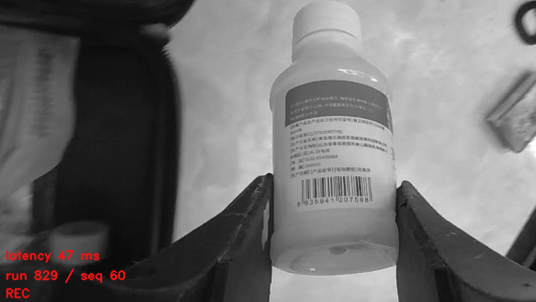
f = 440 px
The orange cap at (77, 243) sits 23.3 centimetres from the camera.
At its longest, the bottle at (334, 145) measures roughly 10.2 centimetres.
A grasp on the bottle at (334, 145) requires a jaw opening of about 3.9 centimetres.
